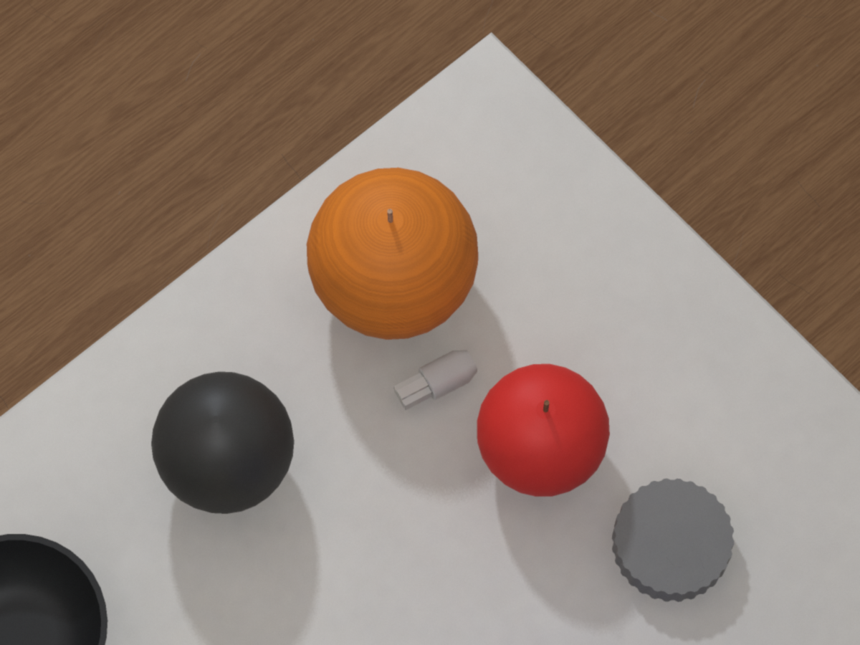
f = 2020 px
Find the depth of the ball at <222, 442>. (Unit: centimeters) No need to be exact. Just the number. 91
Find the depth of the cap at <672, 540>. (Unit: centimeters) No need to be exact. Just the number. 95
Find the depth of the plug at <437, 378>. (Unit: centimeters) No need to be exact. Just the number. 98
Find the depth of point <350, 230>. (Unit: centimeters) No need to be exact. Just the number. 94
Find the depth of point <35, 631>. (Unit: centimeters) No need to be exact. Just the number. 94
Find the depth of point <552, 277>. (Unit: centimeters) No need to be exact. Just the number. 101
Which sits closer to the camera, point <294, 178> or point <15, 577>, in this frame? point <15, 577>
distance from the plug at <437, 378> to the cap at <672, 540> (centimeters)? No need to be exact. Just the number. 14
